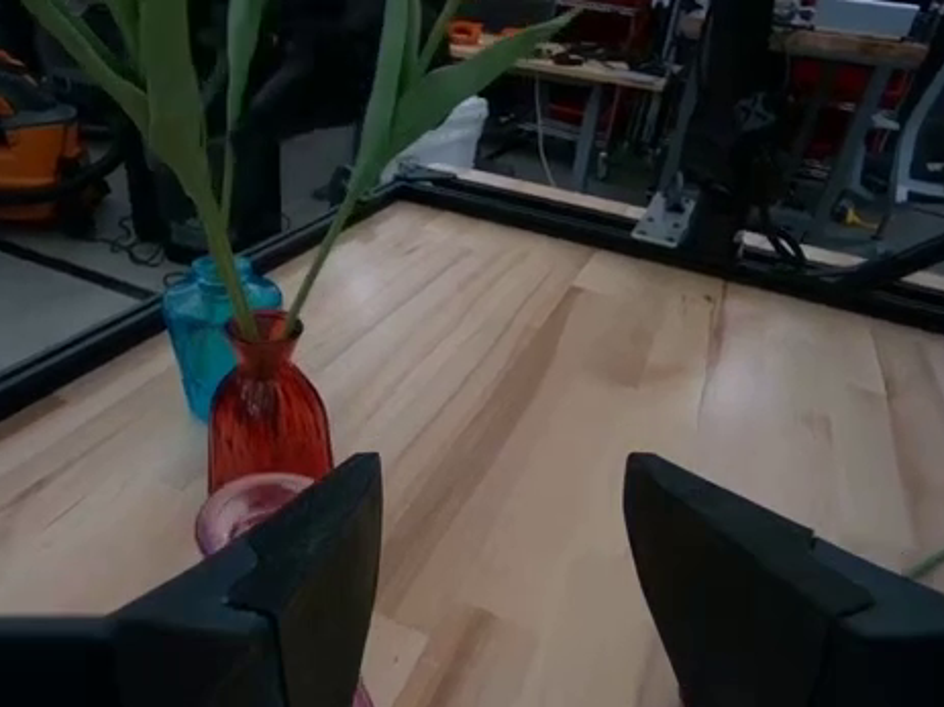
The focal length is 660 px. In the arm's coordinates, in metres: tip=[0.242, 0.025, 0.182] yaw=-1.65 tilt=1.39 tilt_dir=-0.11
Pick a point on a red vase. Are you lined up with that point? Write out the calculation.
Red vase: pixel (268, 416)
Going straight down, the gripper lands: below the image
Error right in the image ≈ -0.082 m
Error up in the image ≈ 0.181 m
Image right, in the arm's axes = (cos(yaw), sin(yaw)) = (cos(-1.65), sin(-1.65)) = (-0.079, -0.997)
Image up, in the arm's axes = (-sin(yaw), cos(yaw)) = (0.997, -0.079)
Move = error right × image right + error up × image up = -0.082 × (-0.079, -0.997) + 0.181 × (0.997, -0.079) = (0.187, 0.067) m
New position = tip + move = (0.242, 0.025) + (0.187, 0.067) = (0.429, 0.092) m
Length of the move = √(0.187² + 0.067²) = 0.199 m
Lined up (within 0.02 m)? 0.199 ≥ 0.02, so no
